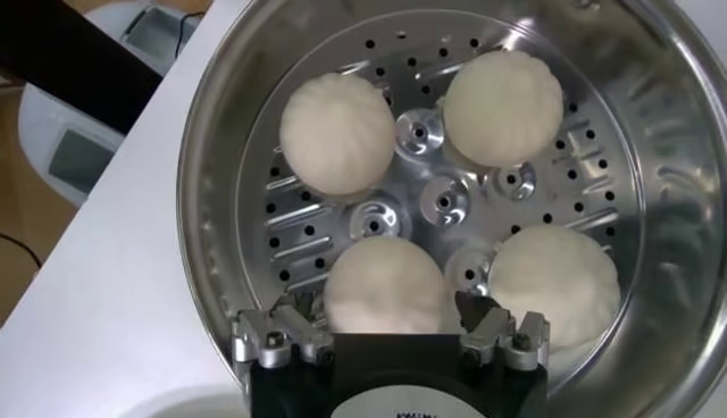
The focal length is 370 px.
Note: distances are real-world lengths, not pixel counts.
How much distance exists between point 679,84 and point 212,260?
0.914ft

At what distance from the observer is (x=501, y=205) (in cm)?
26.1

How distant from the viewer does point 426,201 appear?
258 millimetres

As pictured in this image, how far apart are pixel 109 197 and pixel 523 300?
0.41 m

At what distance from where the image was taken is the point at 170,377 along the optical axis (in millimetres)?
370

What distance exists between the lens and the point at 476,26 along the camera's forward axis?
27.0 centimetres

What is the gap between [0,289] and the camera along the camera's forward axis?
1.08m

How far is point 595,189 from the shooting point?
264 mm

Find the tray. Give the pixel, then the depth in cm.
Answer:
(443, 205), 26.0 cm

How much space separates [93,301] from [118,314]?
0.03m

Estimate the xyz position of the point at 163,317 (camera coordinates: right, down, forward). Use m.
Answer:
(-0.210, 0.109, 0.378)

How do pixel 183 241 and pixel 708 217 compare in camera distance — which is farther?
pixel 708 217

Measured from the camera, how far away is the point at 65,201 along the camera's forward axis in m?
1.10

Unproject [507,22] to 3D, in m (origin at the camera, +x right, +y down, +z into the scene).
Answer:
(0.101, -0.136, 0.267)

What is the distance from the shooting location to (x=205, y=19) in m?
0.43

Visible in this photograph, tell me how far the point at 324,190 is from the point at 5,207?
1.37 m

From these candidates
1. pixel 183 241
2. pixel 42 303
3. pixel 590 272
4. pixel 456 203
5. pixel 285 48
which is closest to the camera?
pixel 183 241

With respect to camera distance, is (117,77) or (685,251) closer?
(685,251)
